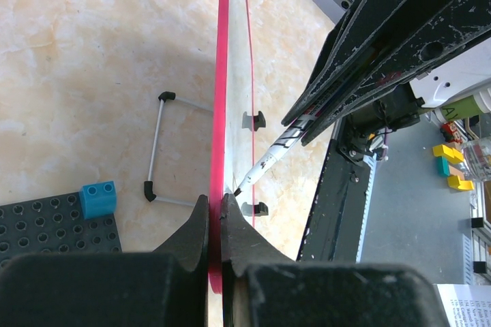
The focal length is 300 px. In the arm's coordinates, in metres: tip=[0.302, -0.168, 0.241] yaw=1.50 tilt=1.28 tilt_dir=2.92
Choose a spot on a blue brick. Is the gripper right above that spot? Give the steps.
Blue brick: pixel (97, 193)
Spot straight below the gripper: (128, 243)
Error right in the picture ≈ -0.045 m
Error up in the picture ≈ 0.043 m
Picture right, in the arm's axes = (cos(yaw), sin(yaw)) = (cos(1.50), sin(1.50)) = (0.071, 0.997)
Picture up, in the arm's axes = (-sin(yaw), cos(yaw)) = (-0.997, 0.071)
Move = error right × picture right + error up × picture up = -0.045 × (0.071, 0.997) + 0.043 × (-0.997, 0.071) = (-0.046, -0.042) m
Target = tip + move = (0.302, -0.168) + (-0.046, -0.042) = (0.256, -0.210) m
Length of the move = √((-0.046)² + (-0.042)²) = 0.062 m
Lined up (within 0.02 m)? 0.062 ≥ 0.02, so no
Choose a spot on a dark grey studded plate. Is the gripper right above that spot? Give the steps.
Dark grey studded plate: pixel (41, 225)
Spot straight below the gripper: (128, 243)
Error right in the picture ≈ -0.090 m
Error up in the picture ≈ 0.011 m
Picture right, in the arm's axes = (cos(yaw), sin(yaw)) = (cos(1.50), sin(1.50)) = (0.071, 0.997)
Picture up, in the arm's axes = (-sin(yaw), cos(yaw)) = (-0.997, 0.071)
Move = error right × picture right + error up × picture up = -0.090 × (0.071, 0.997) + 0.011 × (-0.997, 0.071) = (-0.017, -0.089) m
Target = tip + move = (0.302, -0.168) + (-0.017, -0.089) = (0.285, -0.257) m
Length of the move = √((-0.017)² + (-0.089)²) = 0.091 m
Lined up (within 0.02 m)? 0.091 ≥ 0.02, so no
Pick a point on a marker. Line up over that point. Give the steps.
Marker: pixel (296, 131)
Spot straight below the gripper: (128, 243)
Error right in the picture ≈ 0.050 m
Error up in the picture ≈ 0.049 m
Picture right, in the arm's axes = (cos(yaw), sin(yaw)) = (cos(1.50), sin(1.50)) = (0.071, 0.997)
Picture up, in the arm's axes = (-sin(yaw), cos(yaw)) = (-0.997, 0.071)
Move = error right × picture right + error up × picture up = 0.050 × (0.071, 0.997) + 0.049 × (-0.997, 0.071) = (-0.045, 0.053) m
Target = tip + move = (0.302, -0.168) + (-0.045, 0.053) = (0.257, -0.115) m
Length of the move = √((-0.045)² + 0.053²) = 0.070 m
Lined up before moving (within 0.02 m)? 0.070 ≥ 0.02, so no
